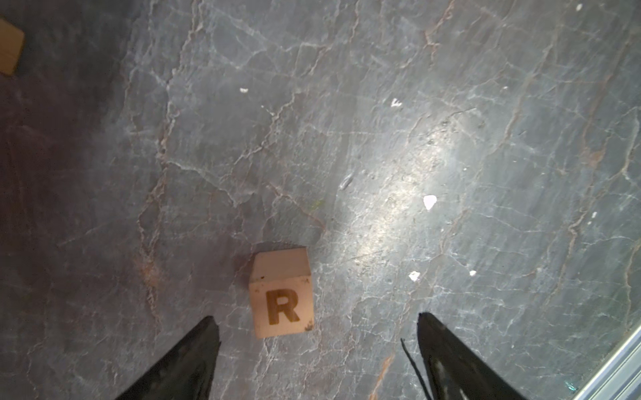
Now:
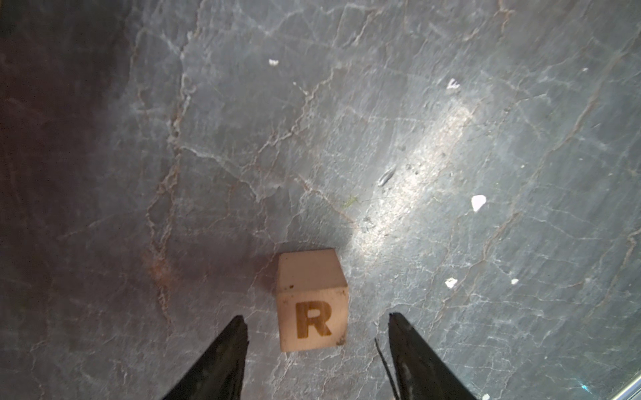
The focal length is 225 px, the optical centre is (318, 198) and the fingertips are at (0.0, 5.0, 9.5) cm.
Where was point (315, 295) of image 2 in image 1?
[282, 284]
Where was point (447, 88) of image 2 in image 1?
[391, 106]
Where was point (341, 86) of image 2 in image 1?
[302, 107]
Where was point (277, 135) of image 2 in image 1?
[249, 149]
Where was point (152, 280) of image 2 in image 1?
[142, 281]
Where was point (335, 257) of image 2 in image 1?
[304, 253]
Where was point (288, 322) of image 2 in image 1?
[260, 309]
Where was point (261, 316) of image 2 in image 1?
[242, 313]
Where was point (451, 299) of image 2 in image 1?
[416, 292]
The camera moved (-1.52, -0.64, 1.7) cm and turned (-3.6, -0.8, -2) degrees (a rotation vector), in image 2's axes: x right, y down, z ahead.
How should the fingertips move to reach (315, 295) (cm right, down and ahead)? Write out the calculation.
In image 1: (282, 284)
Lens distortion: small
Corrected for the turn = (282, 284) rotated by (3.6, 0.8, 2) degrees = (283, 267)
Disparity in x = 283 - 315 = -32 px
Pixels from centre = 283 - 318 = -35 px
Depth = (focal length · move right - pixels from centre · move ahead) / disparity = (225 · (-1.52) - (-35) · 1.7) / (-32) = (-342 - (-59.5)) / (-32) = -282.5 / (-32) = 8.8 cm
Right of the camera ≈ -0.1 cm
Down from the camera ≈ 3.6 cm
From the fingertips = (right, down, depth) - fingertips = (-0.1, 3.6, 8.8) - (0.0, 5.0, 9.5) = (-0.1, -1.4, -0.7) cm
Between the fingers? maybe
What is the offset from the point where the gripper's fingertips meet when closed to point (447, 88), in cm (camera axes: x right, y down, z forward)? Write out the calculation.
In image 1: (391, 106)
Lens distortion: small
Corrected for the turn = (391, 106) rotated by (3.6, 0.8, 2) degrees = (400, 91)
Disparity in x = 400 - 447 = -47 px
Pixels from centre = 400 - 318 = 82 px
Depth = (focal length · move right - pixels from centre · move ahead) / disparity = (225 · (-1.52) - 82 · 1.7) / (-47) = (-342 - 139.4) / (-47) = -481.4 / (-47) = 10.2 cm
Right of the camera ≈ 5.9 cm
Down from the camera ≈ -4.7 cm
From the fingertips = (right, down, depth) - fingertips = (5.9, -4.7, 10.2) - (0.0, 5.0, 9.5) = (5.9, -9.7, 0.7) cm
Between the fingers? no
